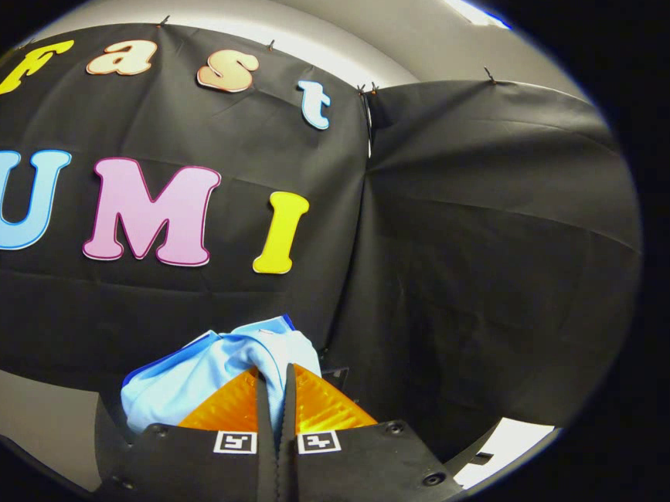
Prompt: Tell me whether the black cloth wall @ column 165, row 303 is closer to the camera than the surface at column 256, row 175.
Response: Yes.

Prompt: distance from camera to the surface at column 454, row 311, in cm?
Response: Close to 75.4 centimeters.

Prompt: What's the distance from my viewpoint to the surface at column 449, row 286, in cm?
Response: It's 77.9 centimeters away.

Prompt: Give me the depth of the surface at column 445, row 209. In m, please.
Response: Roughly 0.817 meters.

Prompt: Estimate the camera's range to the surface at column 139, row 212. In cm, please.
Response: It's about 49.9 centimeters away.

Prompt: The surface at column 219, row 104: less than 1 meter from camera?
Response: Yes.

